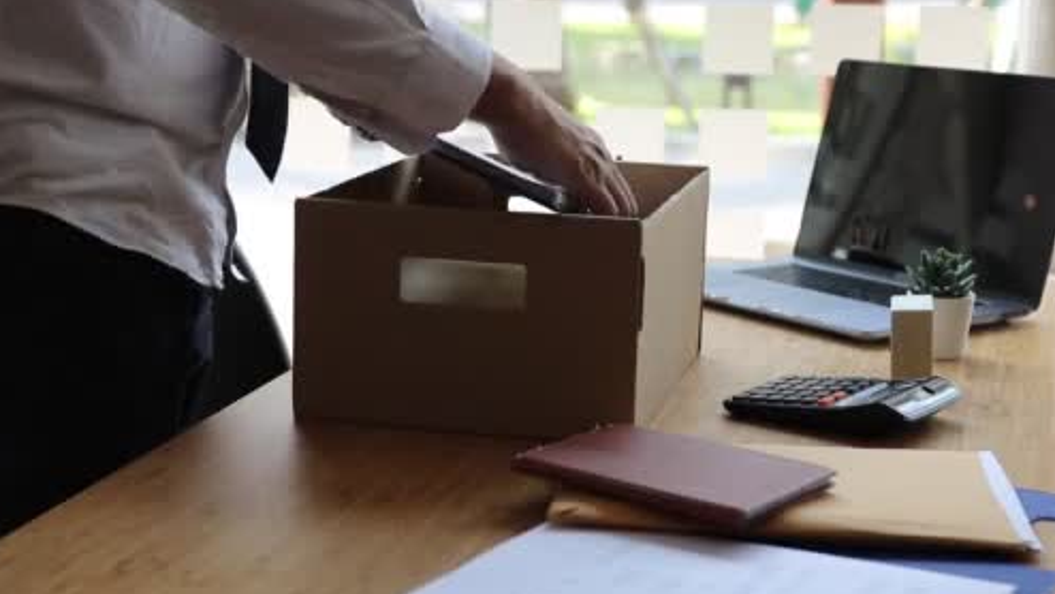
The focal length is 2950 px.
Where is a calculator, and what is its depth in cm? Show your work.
Position in the image: (844, 402)
Edge pixels: (725, 404), (959, 396)
Size in the image = √((959 - 725)² + (404 - 396)²) = 234 px
Actual size ≈ 17.9 cm
Distance = focal length · actual size / size in the image = 2950 · 17.9 / 234 = 225.7 cm
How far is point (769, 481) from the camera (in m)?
2.009
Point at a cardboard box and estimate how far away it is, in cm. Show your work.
Position in the image: (492, 304)
Edge pixels: (295, 308), (697, 300)
Size in the image = √((697 - 295)² + (308 - 300)²) = 402 px
Actual size ≈ 29.9 cm
Distance = focal length · actual size / size in the image = 2950 · 29.9 / 402 = 219.4 cm
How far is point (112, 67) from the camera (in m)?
2.240
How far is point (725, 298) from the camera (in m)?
2.642
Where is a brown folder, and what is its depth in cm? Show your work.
Position in the image: (861, 503)
Edge pixels: (549, 511), (1015, 503)
Size in the image = √((1015 - 549)² + (511 - 503)²) = 466 px
Actual size ≈ 31.5 cm
Distance = focal length · actual size / size in the image = 2950 · 31.5 / 466 = 199.4 cm
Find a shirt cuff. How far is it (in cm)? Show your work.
Position in the image: (428, 88)
Edge pixels: (374, 137), (481, 41)
Size in the image = √((481 - 374)² + (137 - 41)²) = 144 px
Actual size ≈ 10.4 cm
Distance = focal length · actual size / size in the image = 2950 · 10.4 / 144 = 213.1 cm
